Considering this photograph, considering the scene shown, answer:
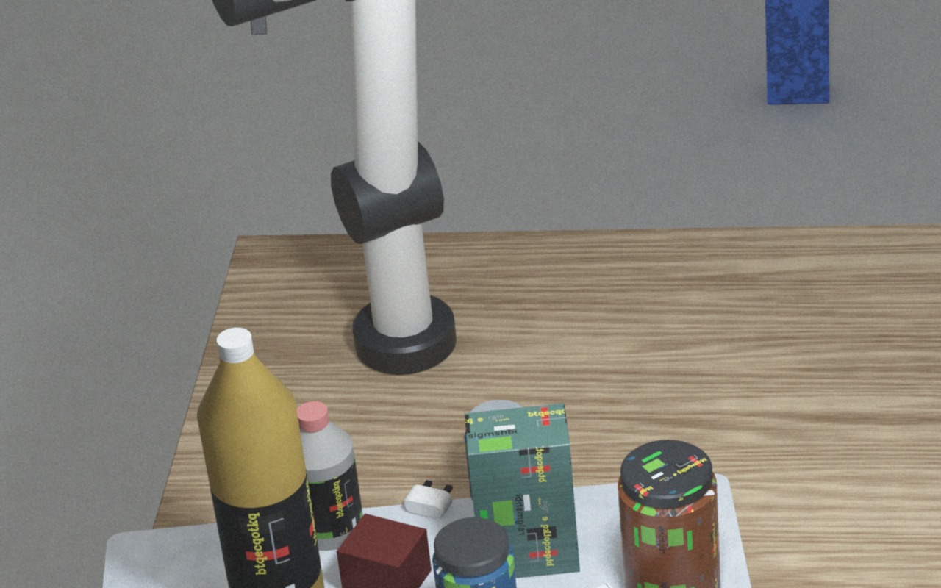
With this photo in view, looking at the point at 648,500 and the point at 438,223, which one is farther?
the point at 438,223

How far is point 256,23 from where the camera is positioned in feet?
8.833

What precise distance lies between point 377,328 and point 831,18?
2.373 meters

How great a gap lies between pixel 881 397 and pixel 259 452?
68.8 cm

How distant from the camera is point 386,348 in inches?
105.56

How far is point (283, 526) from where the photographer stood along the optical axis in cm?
231.9

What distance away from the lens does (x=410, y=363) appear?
2686 mm

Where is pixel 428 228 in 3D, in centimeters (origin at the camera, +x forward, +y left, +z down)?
(441.4, 7.1, -11.1)

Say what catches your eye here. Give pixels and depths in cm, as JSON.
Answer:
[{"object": "bottle", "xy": [257, 472], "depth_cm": 227.6}]

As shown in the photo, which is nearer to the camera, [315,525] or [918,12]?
[315,525]

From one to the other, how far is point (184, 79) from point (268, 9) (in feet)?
7.920

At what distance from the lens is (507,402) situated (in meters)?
2.485

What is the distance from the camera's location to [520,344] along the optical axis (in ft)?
8.938

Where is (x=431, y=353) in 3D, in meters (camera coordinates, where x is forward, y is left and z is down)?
(2.688, 0.041, 0.062)

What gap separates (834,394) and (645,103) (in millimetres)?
2122

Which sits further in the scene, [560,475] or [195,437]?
[195,437]

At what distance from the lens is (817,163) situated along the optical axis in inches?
176.23

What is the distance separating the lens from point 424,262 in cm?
266.6
